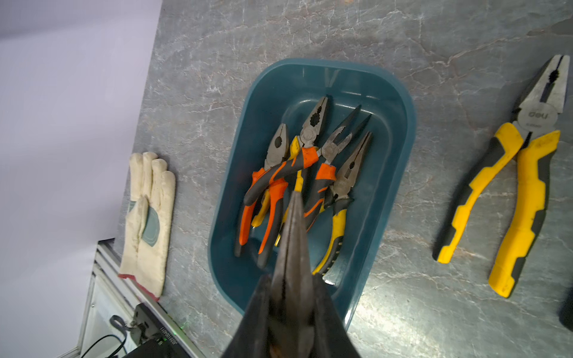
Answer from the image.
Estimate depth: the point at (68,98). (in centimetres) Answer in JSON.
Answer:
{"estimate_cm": 38.3}
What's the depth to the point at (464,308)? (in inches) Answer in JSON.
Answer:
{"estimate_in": 7.0}
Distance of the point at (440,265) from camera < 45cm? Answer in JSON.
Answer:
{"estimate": true}
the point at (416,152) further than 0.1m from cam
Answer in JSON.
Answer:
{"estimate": true}
